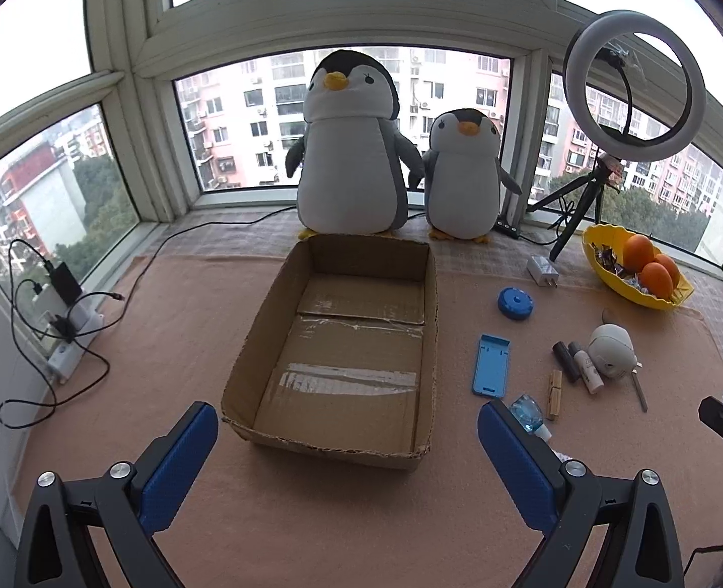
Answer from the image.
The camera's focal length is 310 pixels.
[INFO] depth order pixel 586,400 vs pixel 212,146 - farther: pixel 212,146
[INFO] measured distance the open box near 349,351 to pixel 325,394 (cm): 6
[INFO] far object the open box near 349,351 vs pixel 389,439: open box near 349,351
